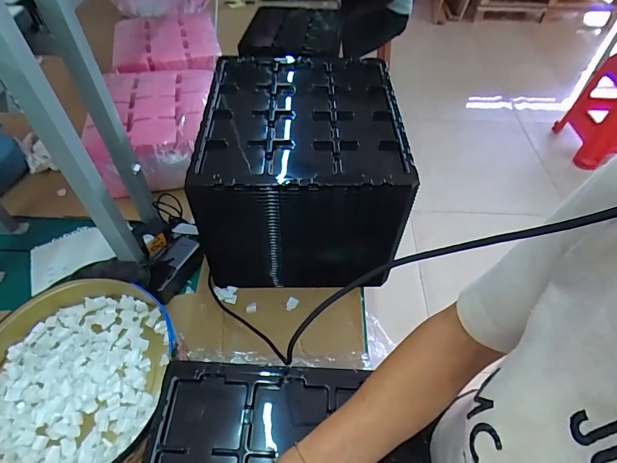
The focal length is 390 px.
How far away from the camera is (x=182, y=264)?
738mm

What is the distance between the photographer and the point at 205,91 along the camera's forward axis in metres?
0.898

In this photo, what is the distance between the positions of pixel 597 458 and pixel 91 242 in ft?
2.742

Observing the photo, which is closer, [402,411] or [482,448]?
[482,448]

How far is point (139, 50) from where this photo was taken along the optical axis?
1.060 metres

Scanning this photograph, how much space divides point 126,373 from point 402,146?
22.34 inches

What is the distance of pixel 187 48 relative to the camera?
41.85 inches

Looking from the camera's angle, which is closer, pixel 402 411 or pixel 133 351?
pixel 402 411

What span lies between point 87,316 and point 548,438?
0.682 m

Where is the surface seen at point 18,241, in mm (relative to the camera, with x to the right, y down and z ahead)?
(-614, 20, 818)

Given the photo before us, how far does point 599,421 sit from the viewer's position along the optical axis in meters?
0.206

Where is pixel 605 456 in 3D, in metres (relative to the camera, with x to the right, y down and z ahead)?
(0.154, 0.117, 0.200)

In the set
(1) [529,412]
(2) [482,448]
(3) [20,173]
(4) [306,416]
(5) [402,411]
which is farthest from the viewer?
(3) [20,173]

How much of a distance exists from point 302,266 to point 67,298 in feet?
1.349

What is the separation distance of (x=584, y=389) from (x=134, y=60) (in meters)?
1.179

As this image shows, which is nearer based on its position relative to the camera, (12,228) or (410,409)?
(410,409)

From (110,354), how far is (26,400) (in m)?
0.124

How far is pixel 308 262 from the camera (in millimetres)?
708

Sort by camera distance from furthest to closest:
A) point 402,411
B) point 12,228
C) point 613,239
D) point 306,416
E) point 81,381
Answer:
1. point 12,228
2. point 306,416
3. point 81,381
4. point 402,411
5. point 613,239

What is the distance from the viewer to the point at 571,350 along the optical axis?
9.13 inches

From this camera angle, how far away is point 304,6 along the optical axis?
151.2 centimetres

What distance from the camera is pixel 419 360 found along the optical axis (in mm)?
396

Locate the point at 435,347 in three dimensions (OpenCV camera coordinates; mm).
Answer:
(131, 120, 400)
